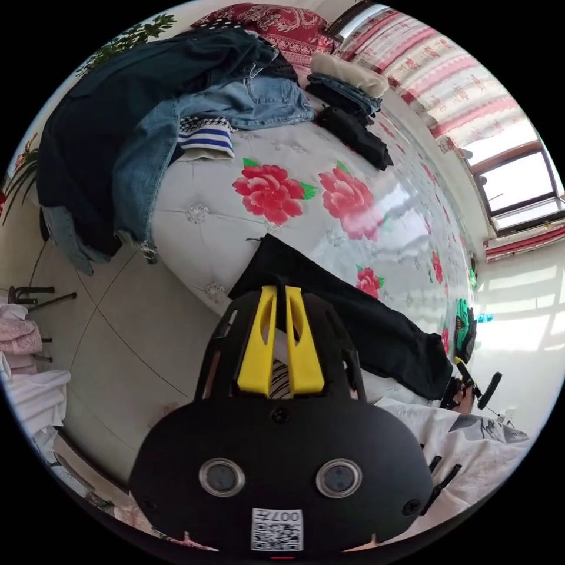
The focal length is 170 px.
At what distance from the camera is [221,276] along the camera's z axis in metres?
0.234

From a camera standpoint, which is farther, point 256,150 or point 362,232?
point 362,232

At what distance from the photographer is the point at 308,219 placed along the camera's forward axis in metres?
0.299

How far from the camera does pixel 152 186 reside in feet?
0.610

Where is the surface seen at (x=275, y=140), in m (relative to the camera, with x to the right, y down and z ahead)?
(-0.023, -0.350, 0.303)

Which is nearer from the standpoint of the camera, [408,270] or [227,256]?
[227,256]

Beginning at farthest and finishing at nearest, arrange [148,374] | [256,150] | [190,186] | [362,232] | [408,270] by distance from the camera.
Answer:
[148,374]
[408,270]
[362,232]
[256,150]
[190,186]

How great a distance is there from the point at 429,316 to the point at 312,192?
0.596 m

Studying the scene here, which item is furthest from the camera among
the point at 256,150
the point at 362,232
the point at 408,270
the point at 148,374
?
the point at 148,374

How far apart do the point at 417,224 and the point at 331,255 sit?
53.3 centimetres

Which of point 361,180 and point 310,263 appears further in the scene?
point 361,180

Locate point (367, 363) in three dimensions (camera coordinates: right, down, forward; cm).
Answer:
(17.7, 16.2, 30.5)

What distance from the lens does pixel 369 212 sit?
1.248ft

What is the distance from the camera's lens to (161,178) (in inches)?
7.47

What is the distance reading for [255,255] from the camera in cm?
24.9

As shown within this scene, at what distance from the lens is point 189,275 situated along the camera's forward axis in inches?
9.11

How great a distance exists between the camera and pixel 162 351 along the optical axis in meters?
0.868

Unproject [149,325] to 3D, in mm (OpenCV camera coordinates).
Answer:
(-892, 253, 853)

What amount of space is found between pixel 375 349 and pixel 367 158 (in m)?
0.604

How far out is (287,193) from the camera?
29.1 cm

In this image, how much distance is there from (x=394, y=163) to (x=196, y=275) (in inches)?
36.69

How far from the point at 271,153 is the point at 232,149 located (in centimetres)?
8.3

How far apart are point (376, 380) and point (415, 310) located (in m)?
0.262
